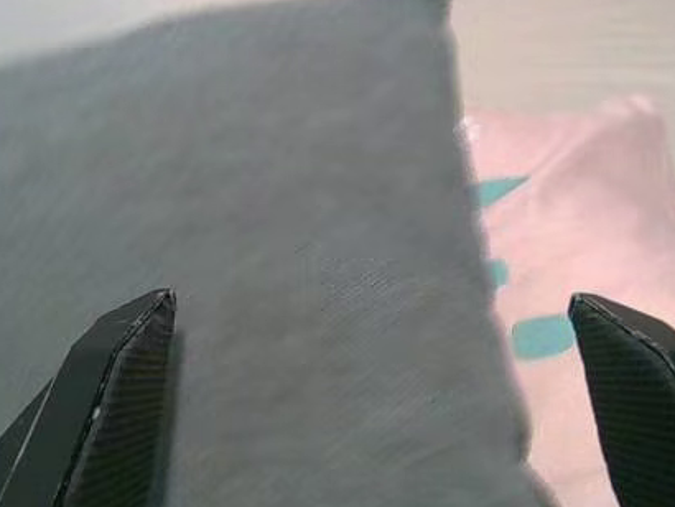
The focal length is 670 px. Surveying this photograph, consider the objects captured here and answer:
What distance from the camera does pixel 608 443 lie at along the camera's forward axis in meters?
0.108

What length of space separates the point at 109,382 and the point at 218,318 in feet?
0.134

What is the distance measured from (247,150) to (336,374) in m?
0.059

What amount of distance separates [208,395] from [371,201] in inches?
2.14

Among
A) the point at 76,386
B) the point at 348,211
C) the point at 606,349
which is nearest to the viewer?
the point at 76,386

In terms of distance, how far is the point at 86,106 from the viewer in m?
0.160

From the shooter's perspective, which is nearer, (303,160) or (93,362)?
(93,362)

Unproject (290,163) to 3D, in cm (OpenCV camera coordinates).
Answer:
(-1.1, -2.0, 14.8)

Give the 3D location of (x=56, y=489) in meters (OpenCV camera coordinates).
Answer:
(-0.029, 0.025, 0.070)

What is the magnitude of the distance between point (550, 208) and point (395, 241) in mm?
330

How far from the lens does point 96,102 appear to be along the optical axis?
16.0cm

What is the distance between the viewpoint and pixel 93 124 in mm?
155

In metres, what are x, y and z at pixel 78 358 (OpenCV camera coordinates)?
(-0.036, 0.014, 0.092)

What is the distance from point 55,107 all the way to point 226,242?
0.205 ft

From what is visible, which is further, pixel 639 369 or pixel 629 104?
pixel 629 104

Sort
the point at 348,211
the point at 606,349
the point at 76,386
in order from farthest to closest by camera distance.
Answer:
the point at 348,211 > the point at 606,349 > the point at 76,386

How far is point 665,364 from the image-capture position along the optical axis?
8.8 cm

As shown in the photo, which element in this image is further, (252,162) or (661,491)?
(252,162)

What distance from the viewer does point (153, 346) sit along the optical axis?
3.19 inches

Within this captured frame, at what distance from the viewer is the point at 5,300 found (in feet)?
0.404

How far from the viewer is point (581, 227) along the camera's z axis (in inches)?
16.72

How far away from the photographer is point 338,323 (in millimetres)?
124
